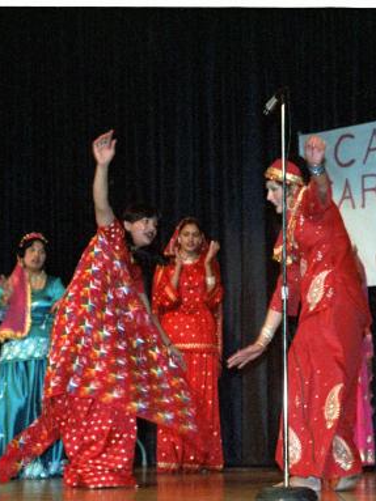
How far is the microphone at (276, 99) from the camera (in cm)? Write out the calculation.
Edges: (262, 110), (287, 93)
True size across the view ≈ 10.0 cm
Size in pixels = √((287 − 262)² + (110 − 93)²) = 30 px
Focal length ≈ 1010 px
Distance from the camera = focal length × true size / size in pixels = 1010 × 10.0 / 30 = 336.7 cm
